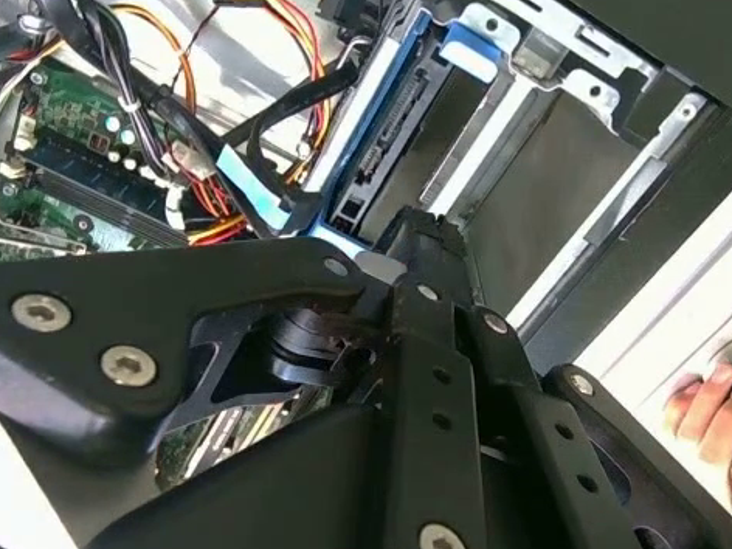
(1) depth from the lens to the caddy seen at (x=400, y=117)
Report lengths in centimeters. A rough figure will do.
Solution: 19cm
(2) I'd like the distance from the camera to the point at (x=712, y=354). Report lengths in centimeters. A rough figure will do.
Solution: 42cm
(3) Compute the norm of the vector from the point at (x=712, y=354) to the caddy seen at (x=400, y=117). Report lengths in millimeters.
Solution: 338mm
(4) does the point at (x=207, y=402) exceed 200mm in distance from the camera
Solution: no
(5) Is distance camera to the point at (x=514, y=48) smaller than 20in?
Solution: yes
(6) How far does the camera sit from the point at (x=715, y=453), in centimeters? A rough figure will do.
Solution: 38cm
